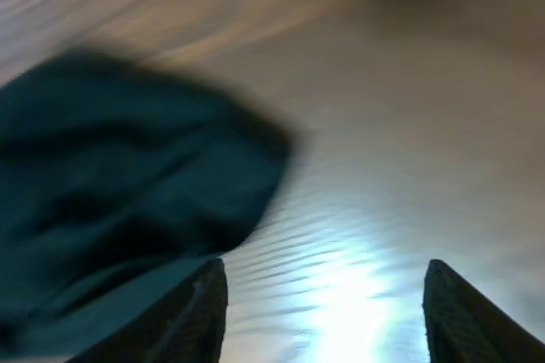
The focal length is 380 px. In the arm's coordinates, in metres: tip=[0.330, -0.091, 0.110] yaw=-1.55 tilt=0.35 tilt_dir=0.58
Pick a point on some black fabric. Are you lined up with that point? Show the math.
Black fabric: at (119, 167)
Going straight down, the gripper lands at: (368, 183)
Error right in the image: about -0.161 m
Error up in the image: about 0.003 m
Image right, in the arm's axes = (cos(yaw), sin(yaw)) = (cos(-1.55), sin(-1.55)) = (0.021, -1.000)
Image up, in the arm's axes = (-sin(yaw), cos(yaw)) = (1.000, 0.021)
Move = error right * image right + error up * image up = -0.161 * (0.021, -1.000) + 0.003 * (1.000, 0.021) = (0.000, 0.161) m
Goal = tip + move = (0.330, -0.091) + (0.000, 0.161) = (0.330, 0.070) m
Distance to move = sqrt(0.000^2 + 0.161^2) = 0.161 m
Lined up (within 0.02 m)? 0.161 >= 0.02, so no
